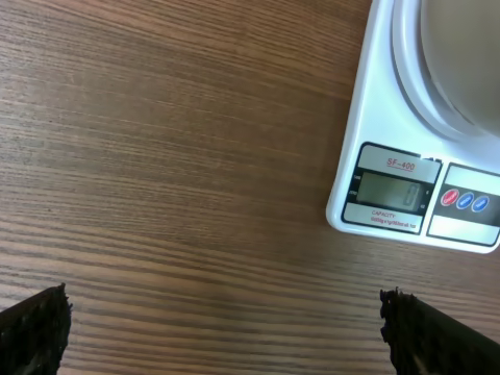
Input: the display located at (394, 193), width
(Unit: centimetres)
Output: Somewhere near 1.9 cm.
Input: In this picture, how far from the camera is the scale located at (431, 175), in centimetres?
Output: That's 23.5 cm.
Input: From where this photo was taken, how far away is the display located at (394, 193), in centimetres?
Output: 23.0 cm, roughly.
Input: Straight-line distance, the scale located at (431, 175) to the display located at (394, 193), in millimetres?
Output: Just about 31 mm.
